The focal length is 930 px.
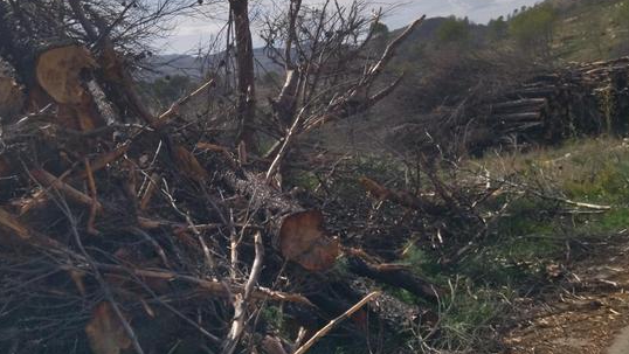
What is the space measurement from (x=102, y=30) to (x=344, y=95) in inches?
112

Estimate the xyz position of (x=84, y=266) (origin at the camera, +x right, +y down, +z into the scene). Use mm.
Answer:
(-1332, 524, 5443)

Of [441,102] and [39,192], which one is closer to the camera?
[39,192]

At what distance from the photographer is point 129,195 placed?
6258mm

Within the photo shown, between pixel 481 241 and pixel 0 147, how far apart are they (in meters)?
4.31

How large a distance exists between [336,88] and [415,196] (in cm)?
146

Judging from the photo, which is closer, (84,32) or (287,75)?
(84,32)

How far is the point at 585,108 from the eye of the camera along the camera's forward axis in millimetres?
19296

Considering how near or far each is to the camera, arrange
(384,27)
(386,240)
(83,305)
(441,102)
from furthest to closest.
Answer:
(441,102)
(384,27)
(386,240)
(83,305)

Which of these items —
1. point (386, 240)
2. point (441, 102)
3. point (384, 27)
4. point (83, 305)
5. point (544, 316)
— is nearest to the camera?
point (83, 305)

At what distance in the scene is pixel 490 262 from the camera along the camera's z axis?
759 cm

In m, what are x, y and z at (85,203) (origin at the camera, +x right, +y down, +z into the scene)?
(-1.44, 0.17, 5.92)

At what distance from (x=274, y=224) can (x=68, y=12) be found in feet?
7.97

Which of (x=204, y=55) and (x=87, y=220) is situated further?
(x=204, y=55)

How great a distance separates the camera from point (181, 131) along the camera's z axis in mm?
7287

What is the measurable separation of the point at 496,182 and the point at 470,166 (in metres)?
0.99

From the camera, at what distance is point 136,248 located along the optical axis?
236 inches

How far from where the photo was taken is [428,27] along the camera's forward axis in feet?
143

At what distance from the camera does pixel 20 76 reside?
6.49 metres

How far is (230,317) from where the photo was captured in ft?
18.5

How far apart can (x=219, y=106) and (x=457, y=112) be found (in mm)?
7351

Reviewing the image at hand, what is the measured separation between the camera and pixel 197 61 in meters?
8.93

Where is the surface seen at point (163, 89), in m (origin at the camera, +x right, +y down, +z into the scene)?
(-1.44, -0.83, 8.99)
